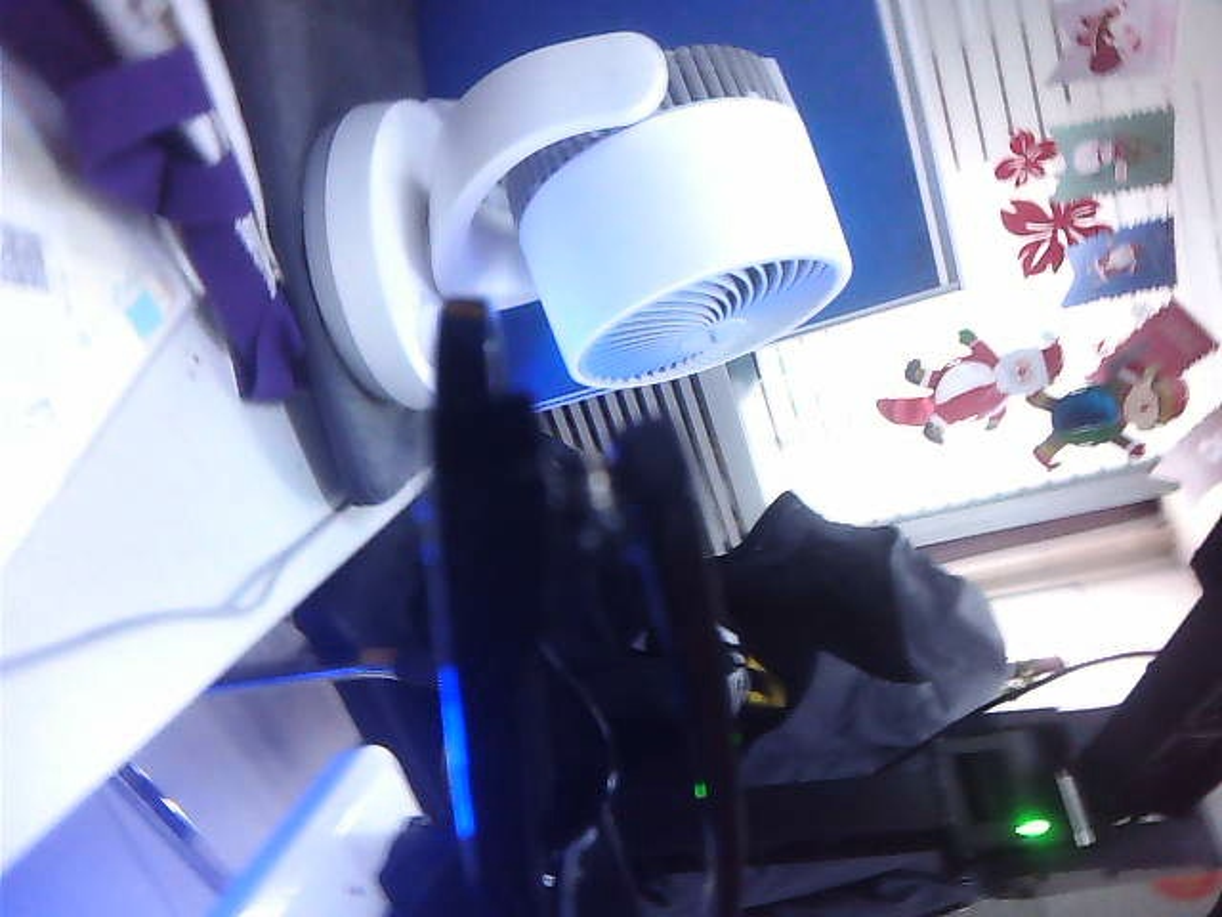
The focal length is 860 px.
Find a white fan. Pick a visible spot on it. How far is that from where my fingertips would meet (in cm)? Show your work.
Where the fingertips would meet: at (542, 808), depth ≈ 9.5 cm
White fan: at (625, 182), depth ≈ 48.2 cm
Ahead = object depth − fingertip depth = 48.2 − 9.5 = 38.7 cm
Right of the fingertips ≈ 0.8 cm
Down from the fingertips ≈ -19.3 cm
Straight-line distance = √(ahead² + right² + down²) = √(38.7² + 0.8² + (-19.3)²) = 43.3 cm
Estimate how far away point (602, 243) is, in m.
0.49
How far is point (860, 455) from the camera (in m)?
2.07
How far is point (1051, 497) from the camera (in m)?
2.03
